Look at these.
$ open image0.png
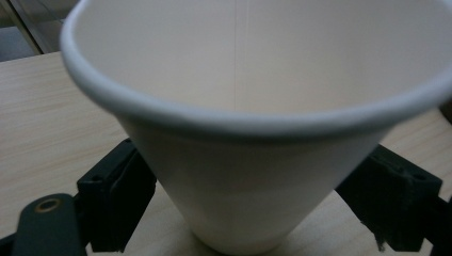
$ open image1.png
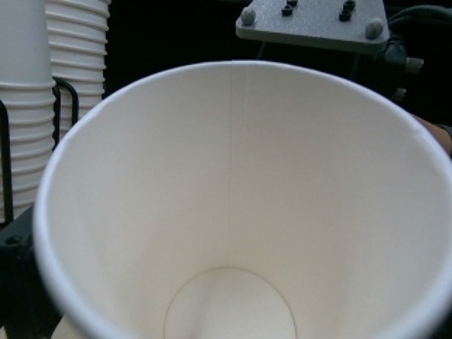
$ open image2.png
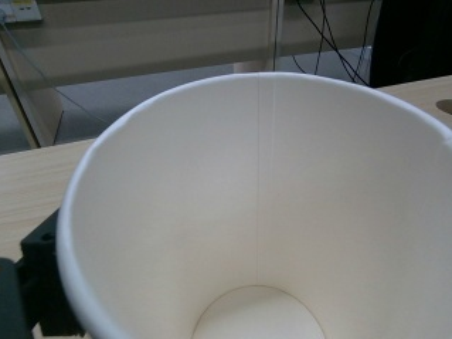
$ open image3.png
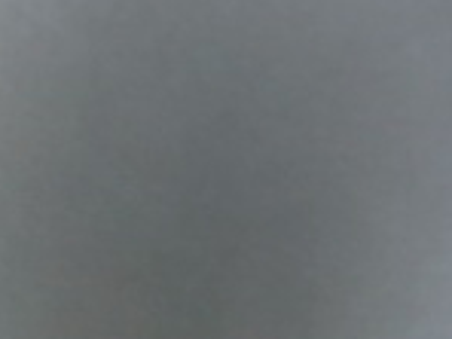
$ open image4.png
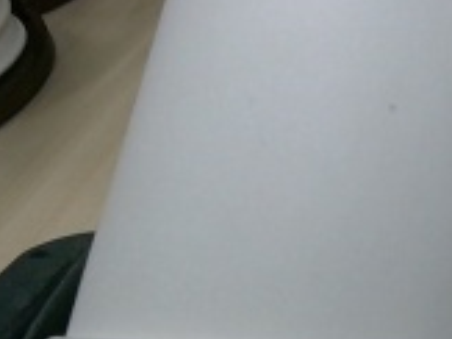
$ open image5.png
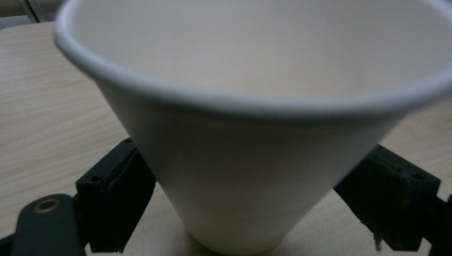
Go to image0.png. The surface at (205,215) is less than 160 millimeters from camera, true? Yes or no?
yes
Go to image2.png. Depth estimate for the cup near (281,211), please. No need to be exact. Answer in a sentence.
The image puts the cup near (281,211) at a depth of 149 millimeters.
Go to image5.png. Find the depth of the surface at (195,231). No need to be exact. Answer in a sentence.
The range from the camera to the surface at (195,231) is 87 millimeters.
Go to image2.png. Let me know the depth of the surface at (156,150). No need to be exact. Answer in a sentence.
The range from the camera to the surface at (156,150) is 100 millimeters.
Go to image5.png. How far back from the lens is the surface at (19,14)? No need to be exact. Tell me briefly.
The depth at the surface at (19,14) is 1152 millimeters.
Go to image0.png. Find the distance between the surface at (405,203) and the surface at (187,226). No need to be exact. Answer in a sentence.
A straight line from the surface at (405,203) to the surface at (187,226) would be 102 millimeters long.
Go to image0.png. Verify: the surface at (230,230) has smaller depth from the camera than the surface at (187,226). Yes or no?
yes
